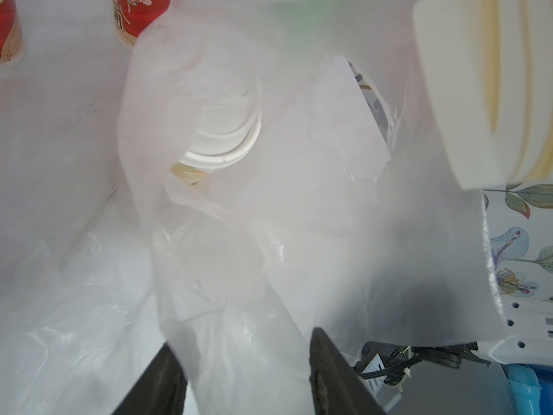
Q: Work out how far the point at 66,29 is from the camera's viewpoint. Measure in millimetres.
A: In this image, the depth of the point at 66,29 is roughly 269mm.
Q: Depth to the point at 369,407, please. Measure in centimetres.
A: Relative to the camera, the point at 369,407 sits at a depth of 6.6cm.
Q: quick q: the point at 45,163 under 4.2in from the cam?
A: no
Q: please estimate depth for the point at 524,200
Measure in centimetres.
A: The point at 524,200 appears at a camera distance of 53.3cm.
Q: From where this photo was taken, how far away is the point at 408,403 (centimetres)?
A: Measured from the camera, the point at 408,403 is 45.8cm away.
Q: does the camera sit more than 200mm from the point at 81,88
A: yes
